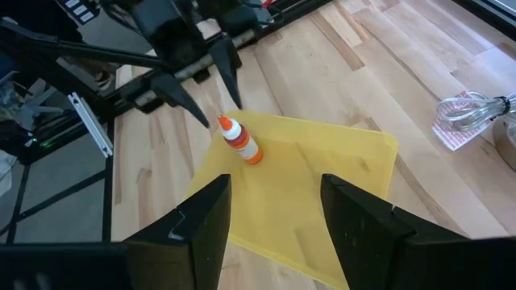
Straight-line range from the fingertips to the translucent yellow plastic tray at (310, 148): three hundred fifteen millimetres.
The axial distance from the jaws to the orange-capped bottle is two hundred fifty-two millimetres.
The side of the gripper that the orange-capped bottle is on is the left.
